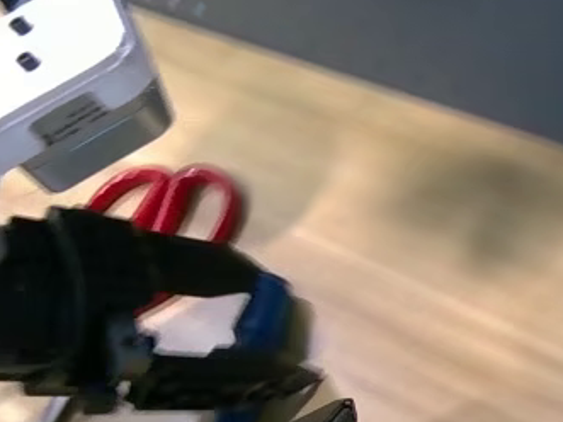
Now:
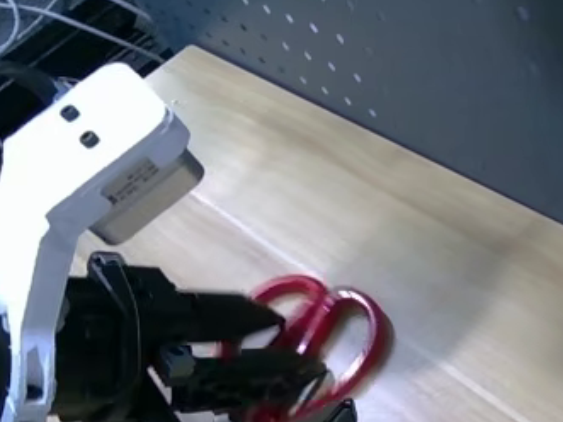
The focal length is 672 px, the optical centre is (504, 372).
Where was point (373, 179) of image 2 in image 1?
[212, 75]
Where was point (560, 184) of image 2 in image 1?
[386, 48]
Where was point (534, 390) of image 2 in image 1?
[382, 239]
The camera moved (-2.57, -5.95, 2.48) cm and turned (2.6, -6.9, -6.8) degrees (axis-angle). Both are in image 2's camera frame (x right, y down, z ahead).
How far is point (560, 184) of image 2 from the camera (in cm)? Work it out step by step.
Same point in image 1: (386, 48)
Lens distortion: small
Corrected for the turn = (386, 48) rotated by (-2.6, 6.9, 6.8) degrees = (505, 81)
Disparity in y = 81 - 184 = -103 px
Pixels from centre = 81 - 372 = -291 px
Depth = (focal length × move down - pixels from centre × move ahead) / disparity = (672 × (-5.95) - (-291) × 2.48) / (-103) = (-3998.4 - (-721.68)) / (-103) = -3276.72 / (-103) = 31.8 cm
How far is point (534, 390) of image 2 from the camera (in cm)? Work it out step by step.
Same point in image 1: (382, 239)
Lens distortion: small
Corrected for the turn = (382, 239) rotated by (-2.6, 6.9, 6.8) degrees = (479, 263)
Disparity in y = 263 - 390 = -127 px
Pixels from centre = 263 - 372 = -109 px
Depth = (focal length × move down - pixels from centre × move ahead) / disparity = (672 × (-5.95) - (-109) × 2.48) / (-127) = (-3998.4 - (-270.32)) / (-127) = -3728.08 / (-127) = 29.4 cm
